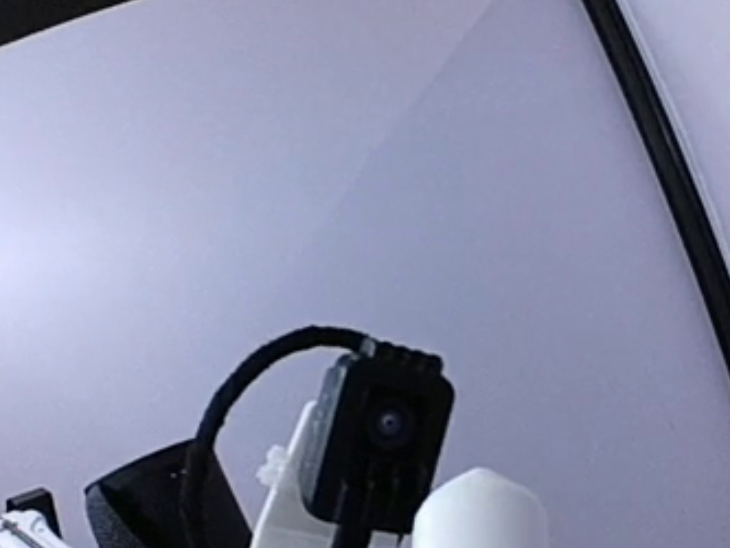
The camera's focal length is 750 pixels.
Prompt: how far away is the spot at pixel [443, 531] from the camera in this shot
[A] 2.2 cm
[B] 3.7 cm
[C] 6.1 cm
[D] 10.0 cm
Response: D

Prompt: What's the camera's distance to the spot at pixel [713, 439]?
[A] 172.8 cm
[B] 80.9 cm
Response: B

Prompt: Estimate, in the real 3D scene, the distance from the spot at pixel [682, 29] to the spot at pixel [571, 75].
[A] 21.4 cm
[B] 10.3 cm
[C] 14.9 cm
Response: C

Prompt: Could you work out the distance between the spot at pixel [360, 115] and the spot at pixel [487, 483]?
[A] 35.2 cm
[B] 154.3 cm
[C] 73.8 cm
Response: C

Prompt: What is the depth value of the spot at pixel [682, 29]?
[A] 19.5 cm
[B] 38.9 cm
[C] 9.8 cm
[D] 77.7 cm
Response: D

Prompt: The spot at pixel [183, 277] and the spot at pixel [487, 483]: which of them is farther from the lens?
[A] the spot at pixel [487, 483]
[B] the spot at pixel [183, 277]
Response: B

